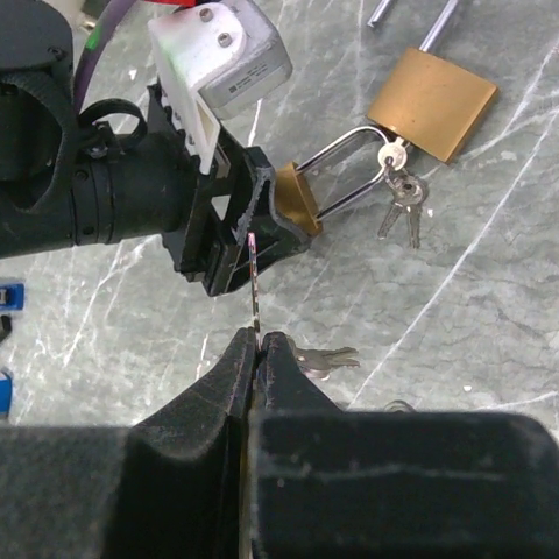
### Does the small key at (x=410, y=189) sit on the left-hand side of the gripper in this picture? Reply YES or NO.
NO.

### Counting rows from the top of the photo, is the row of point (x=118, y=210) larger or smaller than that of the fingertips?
Smaller.

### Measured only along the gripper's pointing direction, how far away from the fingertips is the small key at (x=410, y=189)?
6.7 inches.

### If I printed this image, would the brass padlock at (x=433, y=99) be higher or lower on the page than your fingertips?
Higher.

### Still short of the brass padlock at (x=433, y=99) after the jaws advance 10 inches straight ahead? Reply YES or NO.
NO.

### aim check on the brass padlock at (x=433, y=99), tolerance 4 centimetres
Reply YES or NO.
NO.

